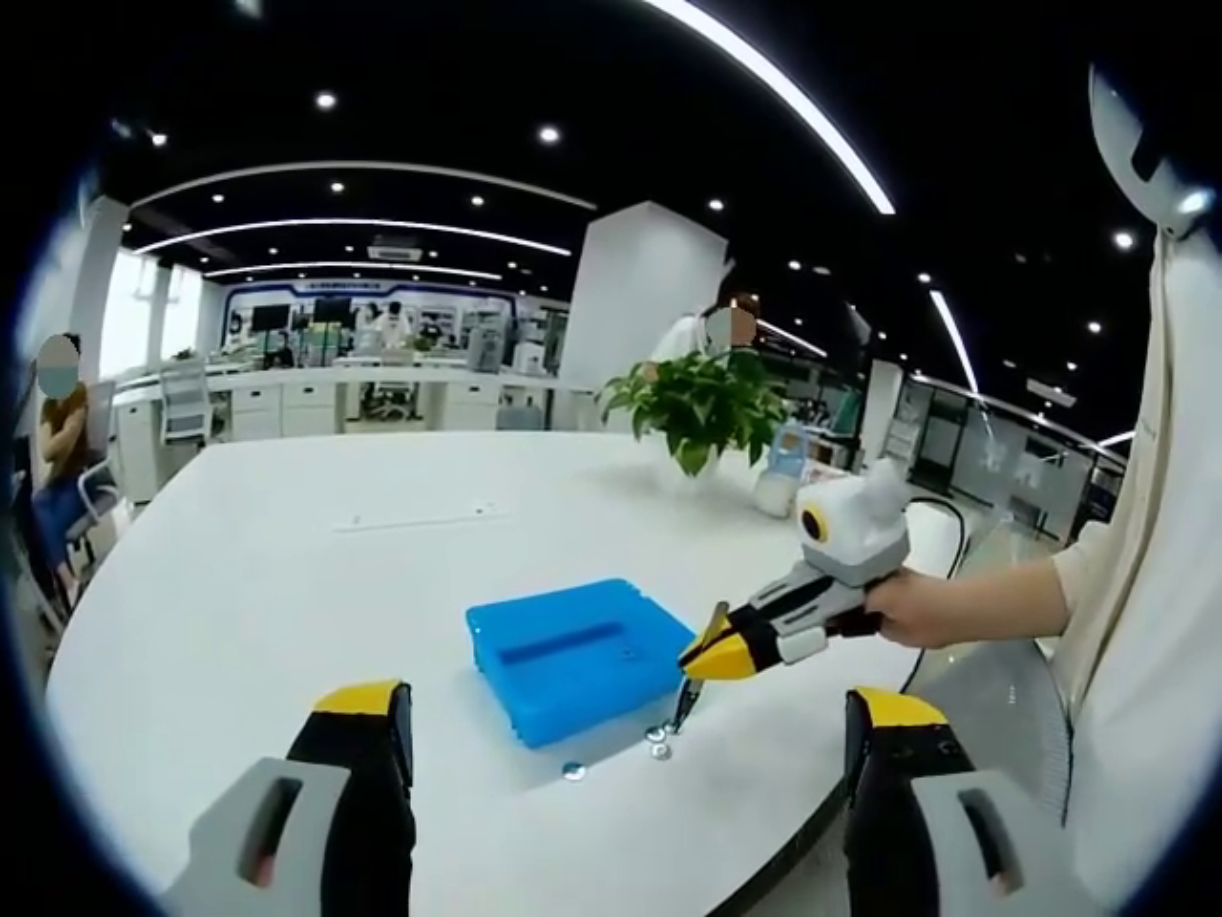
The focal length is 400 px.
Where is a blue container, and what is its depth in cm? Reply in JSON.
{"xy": [569, 660], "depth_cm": 33.9}
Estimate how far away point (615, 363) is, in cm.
300.2
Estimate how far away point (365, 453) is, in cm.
75.8
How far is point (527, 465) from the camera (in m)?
0.88
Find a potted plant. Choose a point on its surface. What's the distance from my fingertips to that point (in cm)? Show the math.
Where the fingertips would meet: at (646, 683), depth ≈ 11.6 cm
Potted plant: at (711, 405), depth ≈ 72.5 cm
Forward = object depth − fingertip depth = 72.5 − 11.6 = 60.9 cm
Right of the fingertips ≈ 13.8 cm
Down from the fingertips ≈ -22.2 cm
Total distance = √(forward² + right² + down²) = √(60.9² + 13.8² + (-22.2)²) = 66.3 cm
